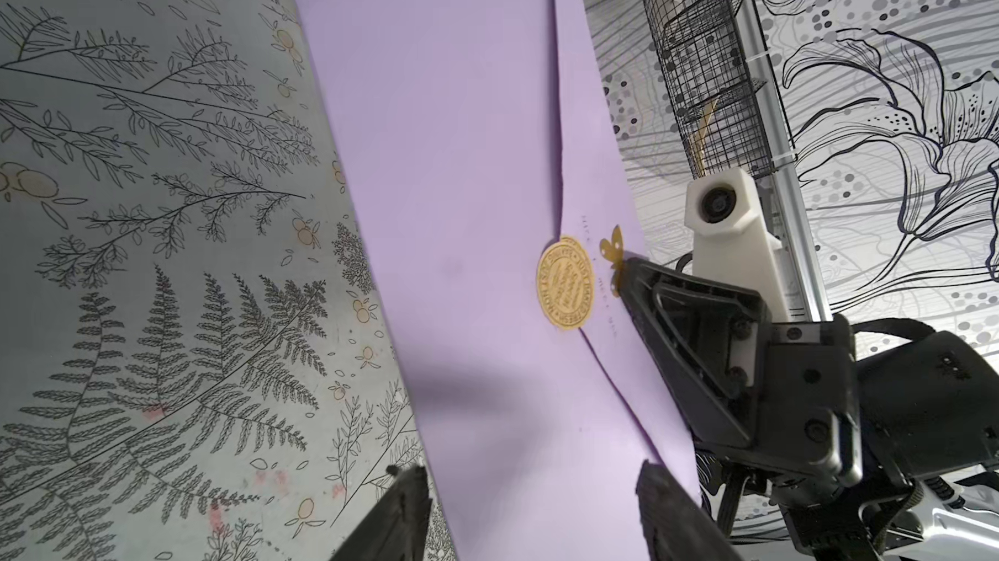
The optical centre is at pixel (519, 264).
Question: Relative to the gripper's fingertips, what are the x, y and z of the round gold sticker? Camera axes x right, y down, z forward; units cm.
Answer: (1.2, -5.0, 2.7)

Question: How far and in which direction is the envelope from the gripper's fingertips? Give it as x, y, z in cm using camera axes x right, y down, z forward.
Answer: (-2.0, -10.4, -0.7)

